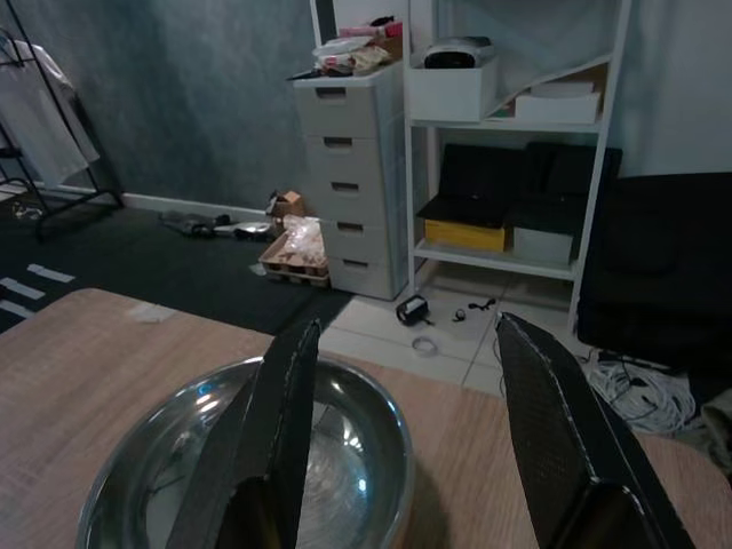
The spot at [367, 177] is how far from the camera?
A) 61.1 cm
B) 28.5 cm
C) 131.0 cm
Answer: C
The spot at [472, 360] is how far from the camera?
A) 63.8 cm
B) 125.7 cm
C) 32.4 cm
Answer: B
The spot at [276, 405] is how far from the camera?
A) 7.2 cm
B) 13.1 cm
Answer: A
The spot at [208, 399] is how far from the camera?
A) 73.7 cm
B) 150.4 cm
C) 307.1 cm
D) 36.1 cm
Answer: D
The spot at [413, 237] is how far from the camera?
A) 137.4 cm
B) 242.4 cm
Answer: A
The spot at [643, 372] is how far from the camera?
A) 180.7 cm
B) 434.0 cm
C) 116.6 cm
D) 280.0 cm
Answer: C
